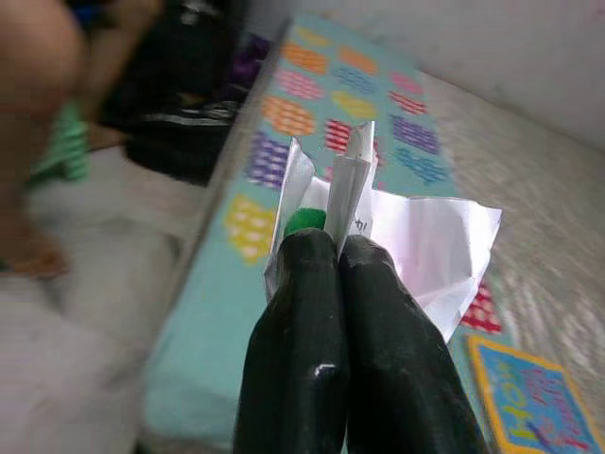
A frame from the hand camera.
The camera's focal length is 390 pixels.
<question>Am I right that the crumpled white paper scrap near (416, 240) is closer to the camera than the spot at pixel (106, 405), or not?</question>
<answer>yes</answer>
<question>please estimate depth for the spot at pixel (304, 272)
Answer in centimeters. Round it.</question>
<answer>7</answer>
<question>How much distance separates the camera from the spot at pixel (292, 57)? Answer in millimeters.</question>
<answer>1015</answer>
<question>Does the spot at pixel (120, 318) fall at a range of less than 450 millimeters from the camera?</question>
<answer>no</answer>
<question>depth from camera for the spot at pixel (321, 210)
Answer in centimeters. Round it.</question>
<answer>14</answer>
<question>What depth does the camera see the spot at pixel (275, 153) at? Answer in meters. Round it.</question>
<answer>0.69</answer>
